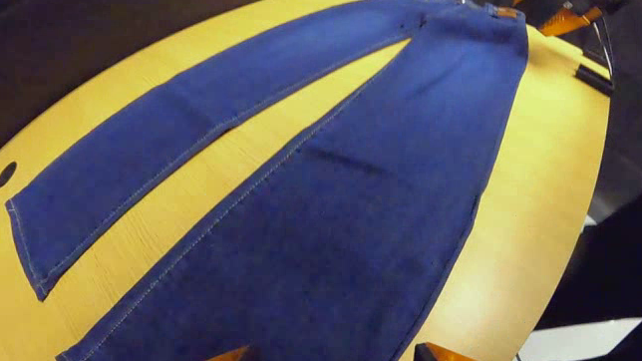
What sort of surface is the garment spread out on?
It is spread out on a light, yellowish wood-look tabletop.
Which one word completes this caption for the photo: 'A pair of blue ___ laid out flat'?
Jeans
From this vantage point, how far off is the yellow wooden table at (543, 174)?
10.5 in
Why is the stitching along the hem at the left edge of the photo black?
The stitching on that hem isn't black; it is a pale, light colour.
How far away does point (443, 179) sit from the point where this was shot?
10.5 in
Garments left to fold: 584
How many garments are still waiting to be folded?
There are 584 garments left to fold.
